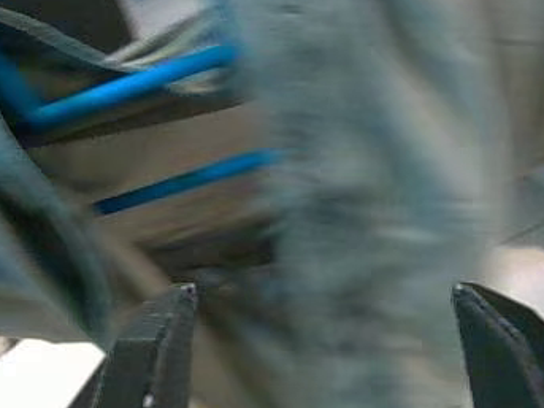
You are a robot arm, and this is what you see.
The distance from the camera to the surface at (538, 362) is 83 millimeters.
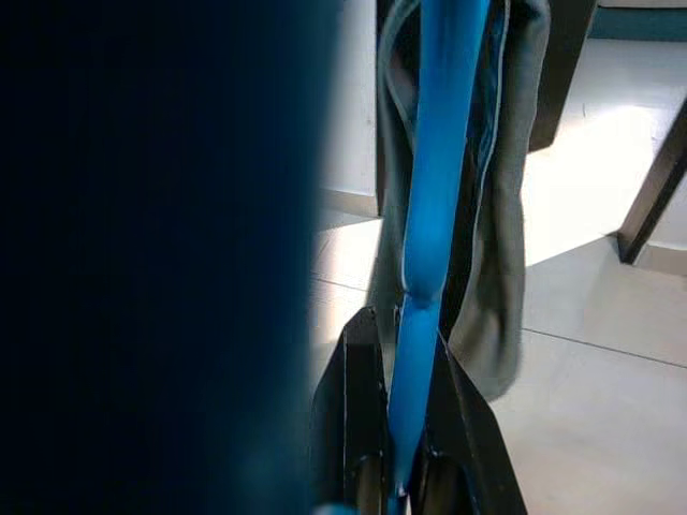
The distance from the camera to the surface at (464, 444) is 69 millimeters.
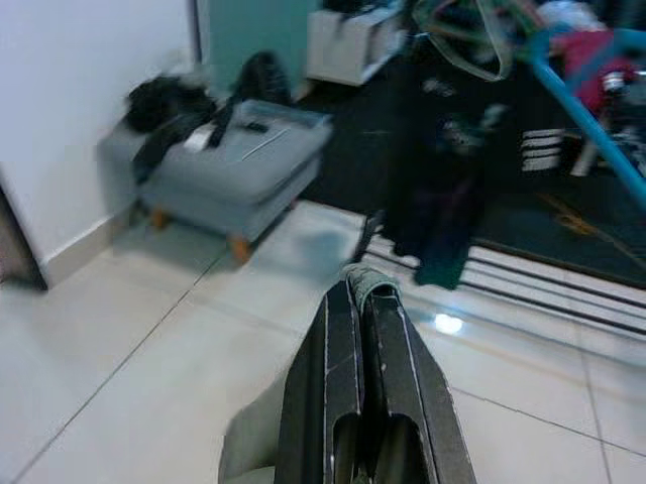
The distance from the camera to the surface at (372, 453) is 70 millimeters.
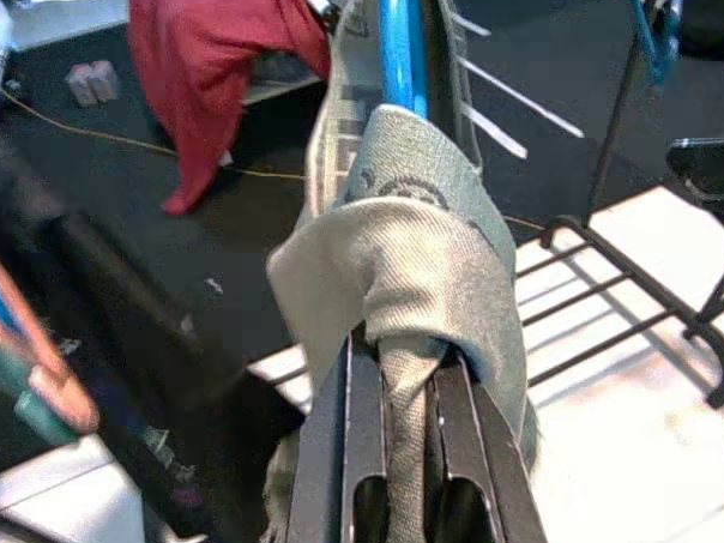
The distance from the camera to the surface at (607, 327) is 937 millimeters.
